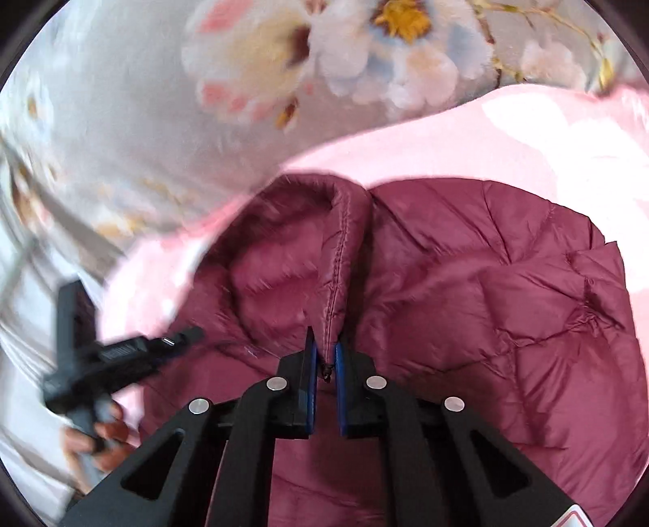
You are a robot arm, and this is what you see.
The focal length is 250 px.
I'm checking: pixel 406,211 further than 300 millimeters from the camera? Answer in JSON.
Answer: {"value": false}
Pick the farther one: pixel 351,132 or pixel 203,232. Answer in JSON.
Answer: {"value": "pixel 203,232"}
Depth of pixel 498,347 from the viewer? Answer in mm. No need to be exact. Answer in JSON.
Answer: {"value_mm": 102}
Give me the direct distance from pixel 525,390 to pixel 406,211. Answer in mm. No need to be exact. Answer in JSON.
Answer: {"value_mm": 141}
